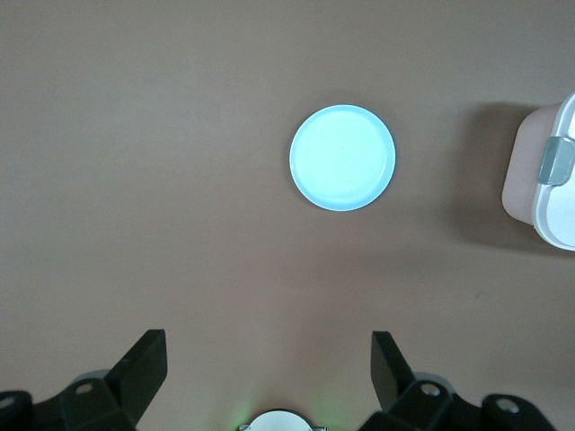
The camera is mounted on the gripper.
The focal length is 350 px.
### How far back from the lens is the blue plate at pixel (342, 158), in metres? Digits only.
0.625

### Quick one: depth of the point at (108, 323), in metres? Digits only.
0.708

### Could you tell me how far apart the blue plate at pixel (342, 158) and the point at (414, 70) really are, in metres? Digits only.
0.194

### If I'm looking through this camera, how far away is the point at (414, 70), in metres? Digits only.
0.601

### Which sits closer to the camera, the point at (321, 123) or the point at (264, 365), in this frame?
point at (321, 123)

### Which sits closer to the camera, the point at (76, 284) or the point at (517, 136), in this frame?
point at (517, 136)

### Need depth of the point at (505, 378) from the camera. Give it in metres. Digits only.
0.696

